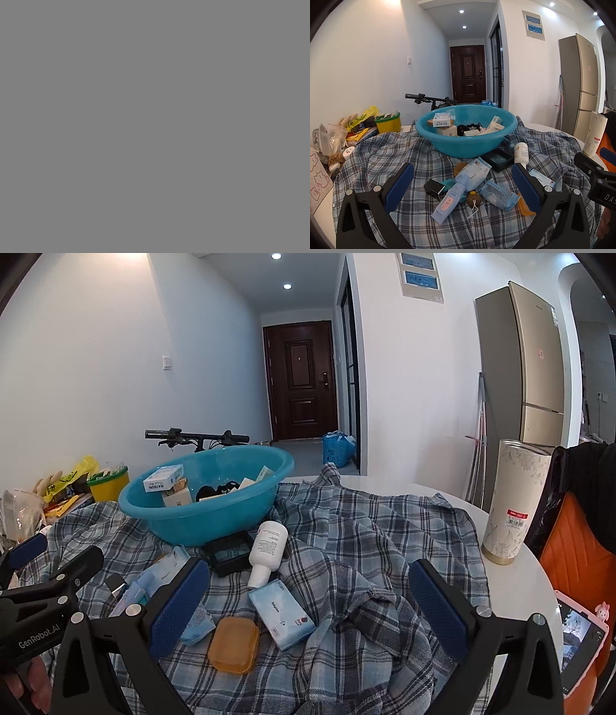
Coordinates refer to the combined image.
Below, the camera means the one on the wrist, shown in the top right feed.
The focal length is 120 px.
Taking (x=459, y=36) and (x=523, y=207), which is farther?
(x=459, y=36)

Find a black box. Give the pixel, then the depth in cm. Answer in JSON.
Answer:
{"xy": [434, 188], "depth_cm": 20.9}

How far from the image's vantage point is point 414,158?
1.049 ft

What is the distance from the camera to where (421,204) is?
0.190 m

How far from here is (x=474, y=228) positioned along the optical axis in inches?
5.73

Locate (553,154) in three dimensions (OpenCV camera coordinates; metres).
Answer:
(0.290, 0.079, 0.288)

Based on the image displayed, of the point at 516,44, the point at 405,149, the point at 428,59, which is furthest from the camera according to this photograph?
the point at 428,59

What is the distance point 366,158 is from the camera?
0.301m

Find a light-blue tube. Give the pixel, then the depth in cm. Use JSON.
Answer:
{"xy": [450, 197], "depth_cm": 19.5}

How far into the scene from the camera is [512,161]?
0.295 metres

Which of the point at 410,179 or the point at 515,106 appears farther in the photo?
the point at 515,106

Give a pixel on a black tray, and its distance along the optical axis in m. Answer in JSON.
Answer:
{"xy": [499, 160], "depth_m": 0.312}

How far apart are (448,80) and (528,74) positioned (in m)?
2.581

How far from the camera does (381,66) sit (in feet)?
2.385

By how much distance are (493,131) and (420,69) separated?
1.642m

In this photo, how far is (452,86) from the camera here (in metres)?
4.056

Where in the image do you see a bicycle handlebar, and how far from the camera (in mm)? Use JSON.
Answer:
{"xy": [428, 98], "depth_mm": 855}

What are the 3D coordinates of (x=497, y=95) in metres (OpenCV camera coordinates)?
(0.824, -0.792, 2.630)

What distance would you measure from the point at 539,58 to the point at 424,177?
6.190ft

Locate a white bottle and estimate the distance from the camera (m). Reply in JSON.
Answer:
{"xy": [521, 153], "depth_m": 0.268}

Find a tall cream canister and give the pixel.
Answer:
[594, 134]

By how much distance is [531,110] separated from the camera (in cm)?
155.2

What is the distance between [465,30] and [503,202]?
3.797 metres
